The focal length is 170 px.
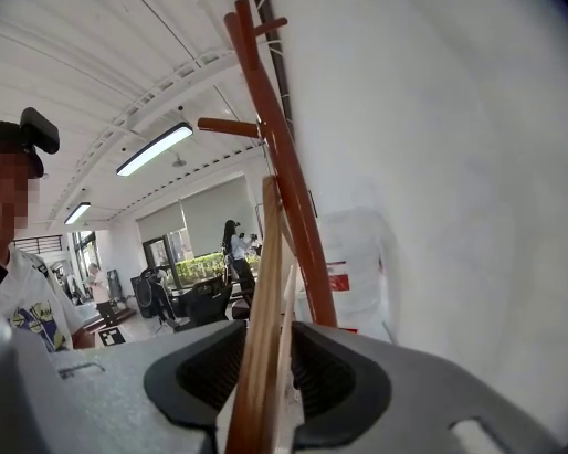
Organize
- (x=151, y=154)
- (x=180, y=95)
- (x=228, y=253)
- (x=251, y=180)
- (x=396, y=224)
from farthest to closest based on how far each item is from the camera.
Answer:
(x=251, y=180)
(x=228, y=253)
(x=151, y=154)
(x=180, y=95)
(x=396, y=224)

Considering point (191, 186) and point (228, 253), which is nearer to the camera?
point (228, 253)

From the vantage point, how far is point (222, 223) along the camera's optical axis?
3287 millimetres

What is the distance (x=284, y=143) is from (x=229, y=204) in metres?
3.29

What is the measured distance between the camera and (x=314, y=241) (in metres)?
0.18

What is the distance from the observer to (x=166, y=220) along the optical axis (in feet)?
11.34

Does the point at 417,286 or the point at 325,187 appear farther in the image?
the point at 325,187

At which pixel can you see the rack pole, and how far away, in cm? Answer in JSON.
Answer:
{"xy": [282, 155], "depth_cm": 17.7}

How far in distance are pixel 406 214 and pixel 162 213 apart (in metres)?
4.47

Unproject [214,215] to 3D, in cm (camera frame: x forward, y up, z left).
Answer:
(330.8, 24.1, 143.8)

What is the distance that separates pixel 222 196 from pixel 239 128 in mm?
3355

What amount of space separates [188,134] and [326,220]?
70.15 inches

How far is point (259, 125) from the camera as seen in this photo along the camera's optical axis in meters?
0.18

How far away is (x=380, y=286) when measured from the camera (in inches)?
19.63

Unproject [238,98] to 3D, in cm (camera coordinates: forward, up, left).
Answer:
(166.4, 152.2, 50.5)

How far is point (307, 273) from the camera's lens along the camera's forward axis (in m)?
0.18

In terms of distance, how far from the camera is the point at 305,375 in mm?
79

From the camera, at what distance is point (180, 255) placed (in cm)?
344.4
